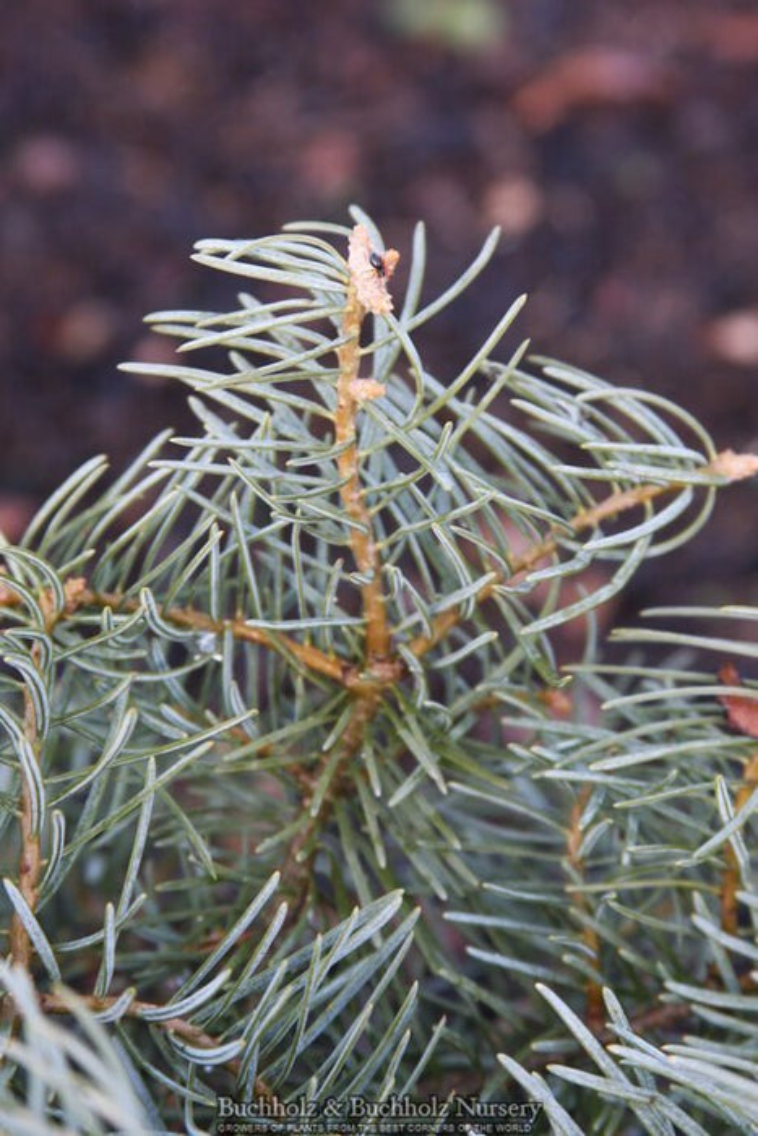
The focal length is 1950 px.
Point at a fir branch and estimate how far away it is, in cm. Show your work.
Position in the image: (163, 1023)
Opposite edges: (43, 994), (275, 1094)
Apparent size = √((275 − 43)² + (1094 − 994)²) = 253 px
Physical size ≈ 3.3 cm
Depth = focal length × physical size ÷ apparent size = 1950 × 3.3 ÷ 253 = 25.4 cm
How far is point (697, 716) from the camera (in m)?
0.280
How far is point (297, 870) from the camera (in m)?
0.289
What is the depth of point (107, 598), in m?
0.275
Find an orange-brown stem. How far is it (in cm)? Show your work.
Position in the image: (354, 486)
Opposite edges: (348, 288), (370, 667)
Apparent size = √((370 − 348)² + (667 − 288)²) = 380 px
Physical size ≈ 5.1 cm
Depth = focal length × physical size ÷ apparent size = 1950 × 5.1 ÷ 380 = 26.2 cm
